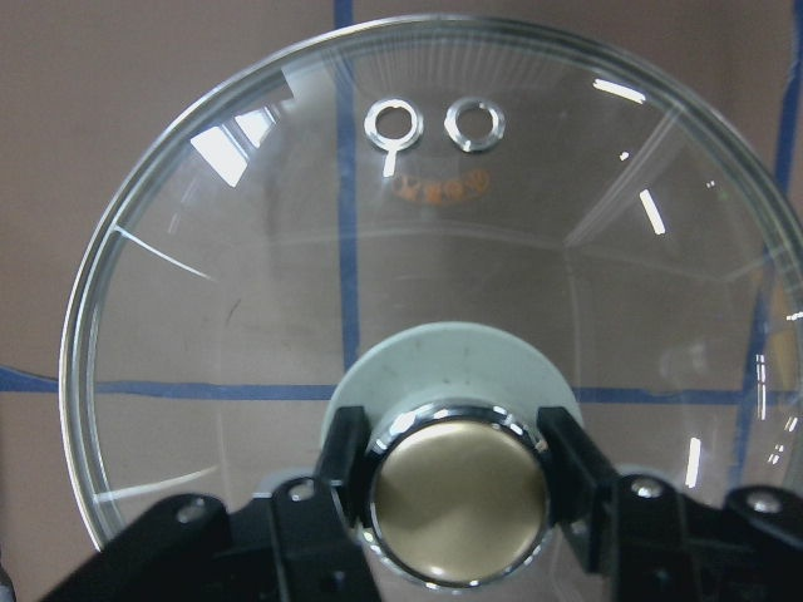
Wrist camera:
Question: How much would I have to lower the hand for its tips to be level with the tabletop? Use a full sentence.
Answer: The tool tip's height over the tabletop is 0.187 meters.

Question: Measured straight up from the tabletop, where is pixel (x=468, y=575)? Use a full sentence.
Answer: Relative to the tabletop, the height of pixel (x=468, y=575) is 0.225 meters.

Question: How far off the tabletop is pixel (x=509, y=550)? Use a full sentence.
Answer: Relative to the tabletop, the height of pixel (x=509, y=550) is 0.224 meters.

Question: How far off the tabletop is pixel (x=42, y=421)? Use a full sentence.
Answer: Relative to the tabletop, the height of pixel (x=42, y=421) is 0.000 meters.

